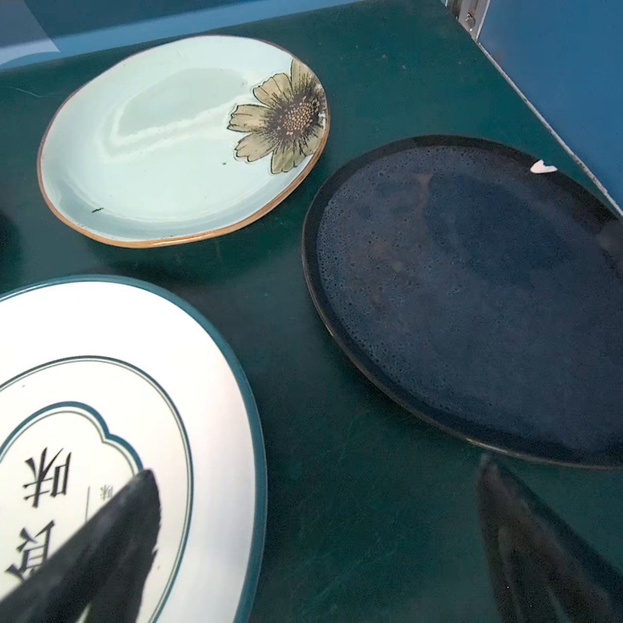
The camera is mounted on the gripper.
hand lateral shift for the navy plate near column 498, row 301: right: 4.1 inches
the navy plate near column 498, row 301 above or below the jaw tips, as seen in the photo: above
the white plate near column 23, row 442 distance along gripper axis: 2.3 inches
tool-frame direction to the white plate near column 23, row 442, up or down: down
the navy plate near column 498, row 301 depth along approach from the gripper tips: 4.1 inches
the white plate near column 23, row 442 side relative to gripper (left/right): left
